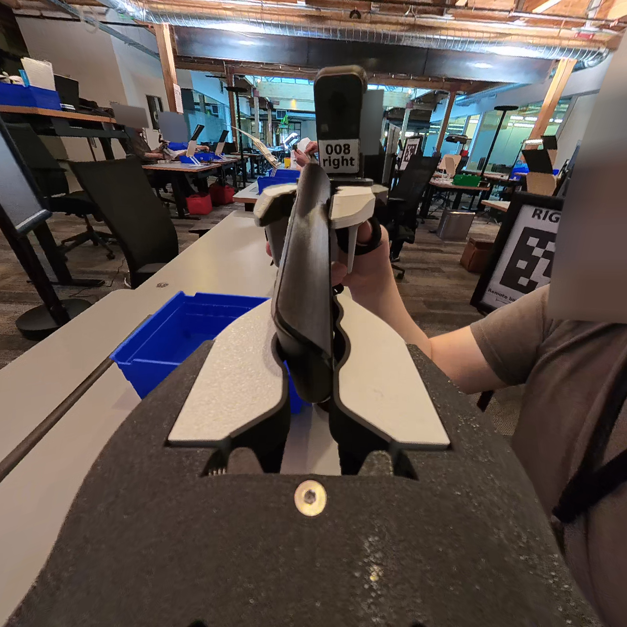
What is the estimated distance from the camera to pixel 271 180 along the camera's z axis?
1846 millimetres

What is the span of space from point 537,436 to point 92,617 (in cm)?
43.3

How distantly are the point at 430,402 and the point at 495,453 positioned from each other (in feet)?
0.057

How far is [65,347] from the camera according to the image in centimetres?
52.9

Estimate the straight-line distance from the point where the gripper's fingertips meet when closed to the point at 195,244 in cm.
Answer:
121.4

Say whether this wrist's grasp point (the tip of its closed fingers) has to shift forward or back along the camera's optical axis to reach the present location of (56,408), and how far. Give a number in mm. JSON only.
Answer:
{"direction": "forward", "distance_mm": 267}

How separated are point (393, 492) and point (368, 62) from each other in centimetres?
651.9

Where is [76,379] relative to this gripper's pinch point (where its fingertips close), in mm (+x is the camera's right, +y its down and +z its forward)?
(-417, 124, 320)

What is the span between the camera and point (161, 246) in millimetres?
1369

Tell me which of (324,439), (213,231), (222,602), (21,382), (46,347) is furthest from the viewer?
(213,231)

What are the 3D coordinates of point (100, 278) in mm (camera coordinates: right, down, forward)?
(-1832, -305, 2265)

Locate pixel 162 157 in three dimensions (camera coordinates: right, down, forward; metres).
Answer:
(-2.195, -2.271, 3.832)

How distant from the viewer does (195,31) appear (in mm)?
4662

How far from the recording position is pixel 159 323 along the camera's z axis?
47.8 cm

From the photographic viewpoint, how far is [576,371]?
0.957 feet

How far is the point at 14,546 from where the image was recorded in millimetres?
274

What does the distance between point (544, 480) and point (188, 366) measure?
42.1 centimetres

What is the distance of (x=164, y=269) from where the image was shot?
3.124ft

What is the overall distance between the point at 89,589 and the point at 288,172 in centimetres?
267.2

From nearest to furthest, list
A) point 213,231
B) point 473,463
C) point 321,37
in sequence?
point 473,463
point 213,231
point 321,37

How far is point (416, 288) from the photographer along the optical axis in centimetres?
250.0

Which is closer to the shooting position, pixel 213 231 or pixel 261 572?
pixel 261 572

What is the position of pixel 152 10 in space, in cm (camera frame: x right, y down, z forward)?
(-253.3, -477.5, 415.2)

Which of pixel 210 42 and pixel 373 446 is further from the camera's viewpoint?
pixel 210 42

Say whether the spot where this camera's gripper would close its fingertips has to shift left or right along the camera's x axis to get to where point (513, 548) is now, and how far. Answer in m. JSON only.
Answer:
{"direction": "right", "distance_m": 0.036}

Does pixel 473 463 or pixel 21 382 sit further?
pixel 21 382
